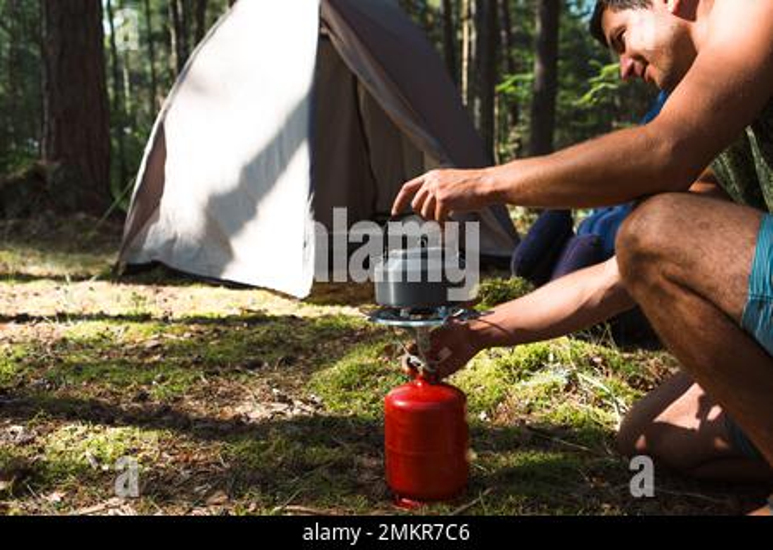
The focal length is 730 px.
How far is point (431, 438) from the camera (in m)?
1.874
